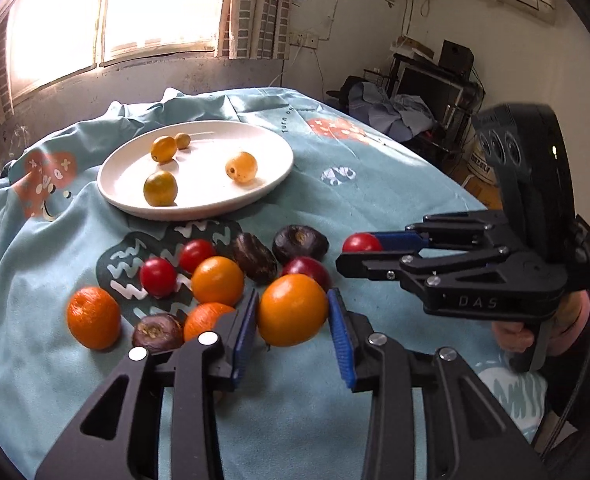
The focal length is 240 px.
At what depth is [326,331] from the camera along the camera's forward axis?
6.74 inches

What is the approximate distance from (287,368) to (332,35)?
1.541 meters

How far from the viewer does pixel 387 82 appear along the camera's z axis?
1.276m

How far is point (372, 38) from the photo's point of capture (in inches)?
41.93

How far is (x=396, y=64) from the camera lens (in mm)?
1179

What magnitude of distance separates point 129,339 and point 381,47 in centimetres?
179.7

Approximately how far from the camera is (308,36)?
0.952m

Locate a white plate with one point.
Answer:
[143,203]

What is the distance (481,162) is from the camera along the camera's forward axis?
0.968 meters

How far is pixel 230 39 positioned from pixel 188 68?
26.2cm

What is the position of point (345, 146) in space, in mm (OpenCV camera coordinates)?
(88, -163, 389)

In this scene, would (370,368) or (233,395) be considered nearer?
(370,368)

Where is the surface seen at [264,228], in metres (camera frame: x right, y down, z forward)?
(-0.029, -0.011, 0.228)

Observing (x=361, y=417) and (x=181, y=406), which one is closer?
(x=181, y=406)

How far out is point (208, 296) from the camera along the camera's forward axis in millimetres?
151

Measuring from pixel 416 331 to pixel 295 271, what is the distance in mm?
118

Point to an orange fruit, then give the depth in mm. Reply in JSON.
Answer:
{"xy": [292, 309], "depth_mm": 107}

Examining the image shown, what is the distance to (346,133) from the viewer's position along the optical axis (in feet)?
1.447

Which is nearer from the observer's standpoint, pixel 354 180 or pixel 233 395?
pixel 233 395
